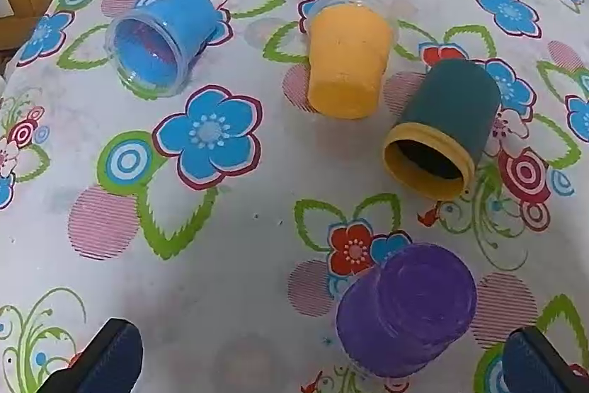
Question: Viewed upside down, would the orange cup at (348, 68) look higher in the photo than the purple cup at (405, 310)?
Answer: No.

Question: Is the sign of range_to(the purple cup at (405, 310)) minus range_to(the orange cup at (348, 68)) negative or positive?
Answer: Negative.

Question: Would a stick that only spans the distance from the camera to the orange cup at (348, 68) be long enough to touch the purple cup at (405, 310) from the camera?
Answer: Yes.

Question: With columns numbered from the left edge, is the column shift that would bring the purple cup at (405, 310) to the centre positive or negative?
Answer: Negative.

